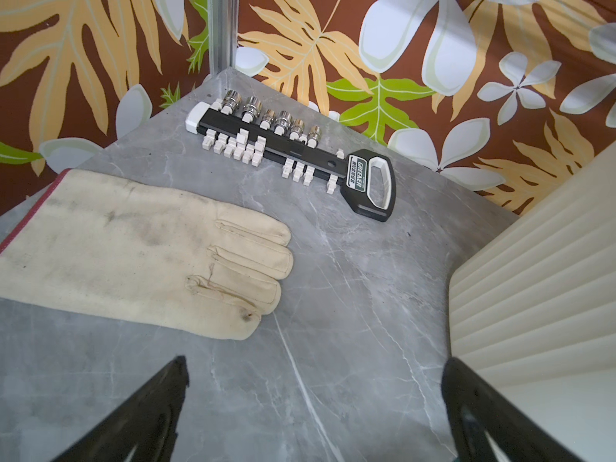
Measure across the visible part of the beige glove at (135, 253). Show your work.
Physical span ≈ 13.1 cm
Opposite edges: (122, 319), (149, 185)
Span in pixels = √((149 − 122)² + (319 − 185)²) = 137 px
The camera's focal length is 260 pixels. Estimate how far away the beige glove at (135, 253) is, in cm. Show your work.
Depth = focal length × physical span / span in pixels = 260 × 13.1 / 137 = 24.9 cm
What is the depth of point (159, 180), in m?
0.312
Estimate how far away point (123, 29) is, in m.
0.318
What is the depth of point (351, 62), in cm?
45.2
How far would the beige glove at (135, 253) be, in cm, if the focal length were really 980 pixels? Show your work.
Depth = focal length × physical span / span in pixels = 980 × 13.1 / 137 = 93.7 cm
